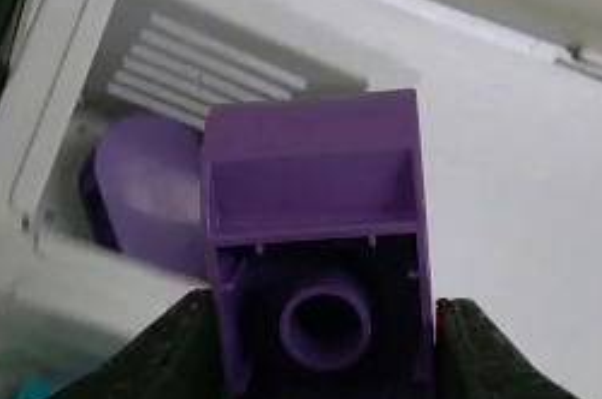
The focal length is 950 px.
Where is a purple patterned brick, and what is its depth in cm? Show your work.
Pixel: (314, 181)
Edges: (216, 293), (427, 279)
Apparent span = √((427 − 216)² + (293 − 279)²) = 211 px
True span ≈ 3.2 cm
Distance from the camera = focal length × true span / apparent span = 950 × 3.2 / 211 = 14.4 cm
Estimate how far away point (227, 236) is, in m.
0.136
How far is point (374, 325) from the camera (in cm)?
15.2
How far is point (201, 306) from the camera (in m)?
0.136
